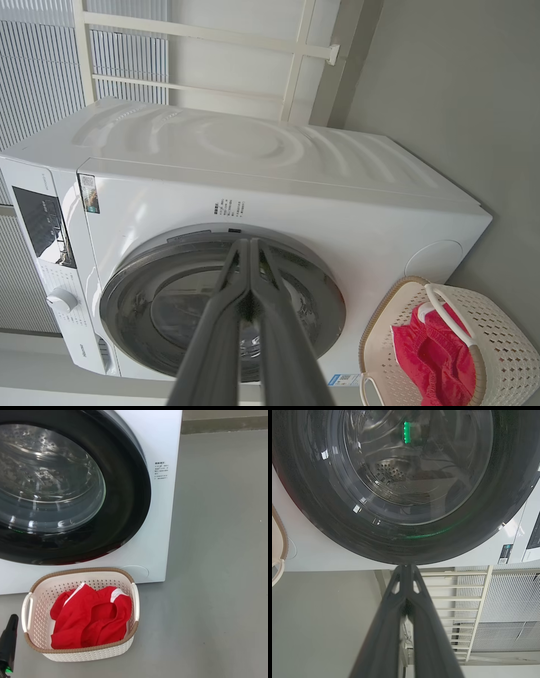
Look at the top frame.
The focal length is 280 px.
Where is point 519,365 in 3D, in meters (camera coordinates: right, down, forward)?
(0.329, 0.212, 0.366)

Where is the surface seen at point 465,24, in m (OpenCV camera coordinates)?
(0.413, -0.378, 0.644)

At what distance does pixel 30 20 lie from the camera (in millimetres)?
1073

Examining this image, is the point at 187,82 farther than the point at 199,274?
Yes

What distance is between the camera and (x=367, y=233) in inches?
18.41

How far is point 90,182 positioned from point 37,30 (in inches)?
49.02

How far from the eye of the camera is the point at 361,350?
1.973 ft

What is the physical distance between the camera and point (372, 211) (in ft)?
1.468

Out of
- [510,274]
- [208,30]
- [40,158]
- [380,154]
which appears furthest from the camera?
[208,30]

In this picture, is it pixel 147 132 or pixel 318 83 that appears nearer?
pixel 147 132

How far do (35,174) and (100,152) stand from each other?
3.76 inches

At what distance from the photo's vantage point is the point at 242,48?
3.890ft

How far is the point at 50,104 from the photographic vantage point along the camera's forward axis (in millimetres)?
1224

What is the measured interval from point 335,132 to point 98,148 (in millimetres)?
620

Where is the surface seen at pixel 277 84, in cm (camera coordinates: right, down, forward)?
(2.6, -51.5, 126.5)

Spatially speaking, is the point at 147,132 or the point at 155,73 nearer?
the point at 147,132

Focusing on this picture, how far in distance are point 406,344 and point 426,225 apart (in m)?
0.219

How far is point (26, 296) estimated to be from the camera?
1.681 meters

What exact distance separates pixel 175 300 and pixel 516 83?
717 millimetres

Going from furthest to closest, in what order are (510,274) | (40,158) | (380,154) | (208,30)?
(208,30) → (380,154) → (510,274) → (40,158)

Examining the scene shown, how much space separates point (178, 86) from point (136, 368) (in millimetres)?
1100

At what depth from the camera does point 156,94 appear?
1249mm

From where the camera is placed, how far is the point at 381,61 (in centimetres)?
96.7
